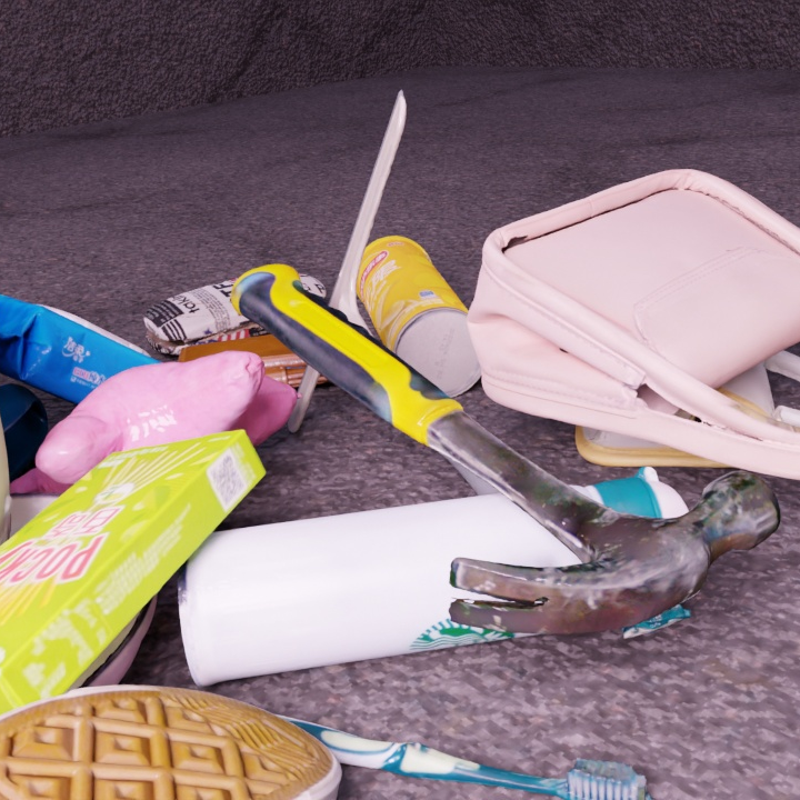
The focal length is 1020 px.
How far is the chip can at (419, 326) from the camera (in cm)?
80.5
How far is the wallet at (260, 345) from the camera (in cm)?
77.2
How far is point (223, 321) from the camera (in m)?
0.841
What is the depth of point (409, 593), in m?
0.417
